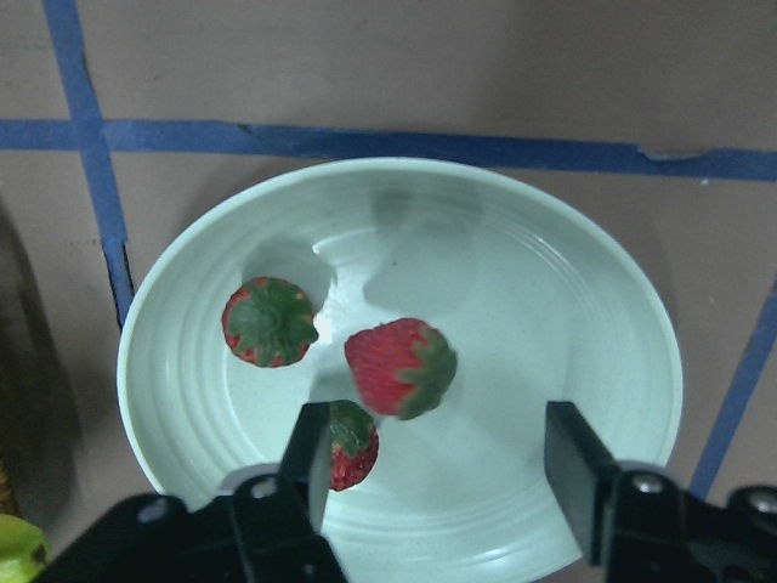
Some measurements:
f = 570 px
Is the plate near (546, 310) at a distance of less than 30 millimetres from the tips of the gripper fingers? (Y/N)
N
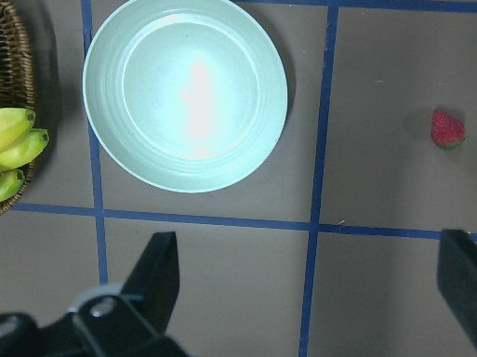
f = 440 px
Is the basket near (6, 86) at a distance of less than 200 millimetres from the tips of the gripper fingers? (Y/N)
N
